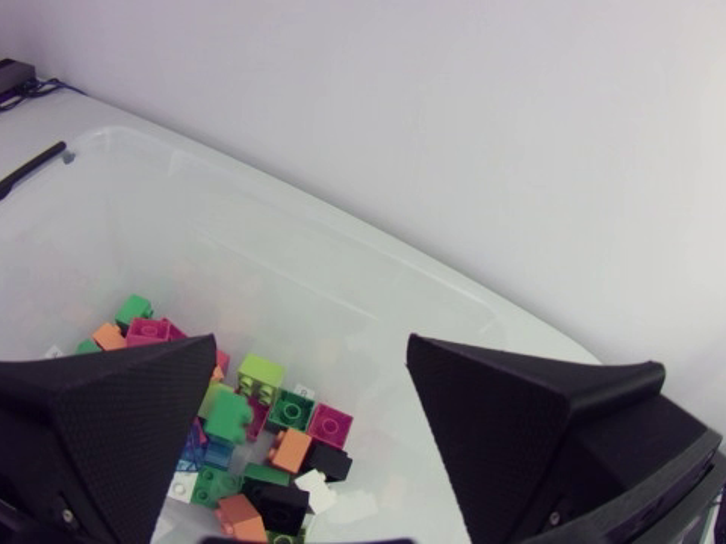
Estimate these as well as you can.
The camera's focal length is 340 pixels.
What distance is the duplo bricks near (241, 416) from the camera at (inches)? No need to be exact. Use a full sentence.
The camera depth at the duplo bricks near (241, 416) is 9 inches.
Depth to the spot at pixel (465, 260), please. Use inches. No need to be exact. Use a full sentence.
The range from the camera to the spot at pixel (465, 260) is 19 inches.
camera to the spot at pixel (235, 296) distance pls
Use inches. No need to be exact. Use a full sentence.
The z-distance from the camera to the spot at pixel (235, 296) is 9 inches.
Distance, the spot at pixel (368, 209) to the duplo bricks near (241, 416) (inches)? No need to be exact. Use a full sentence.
The spot at pixel (368, 209) and the duplo bricks near (241, 416) are 13 inches apart.
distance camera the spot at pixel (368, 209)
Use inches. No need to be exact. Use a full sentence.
The camera sees the spot at pixel (368, 209) at a depth of 19 inches.
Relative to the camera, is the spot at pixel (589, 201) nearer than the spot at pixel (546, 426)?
No
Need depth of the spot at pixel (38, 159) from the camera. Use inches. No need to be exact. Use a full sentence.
From the viewpoint of this photo, the spot at pixel (38, 159) is 5 inches away.
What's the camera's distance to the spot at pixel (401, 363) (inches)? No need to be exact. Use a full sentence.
From the lens, the spot at pixel (401, 363) is about 8 inches away.
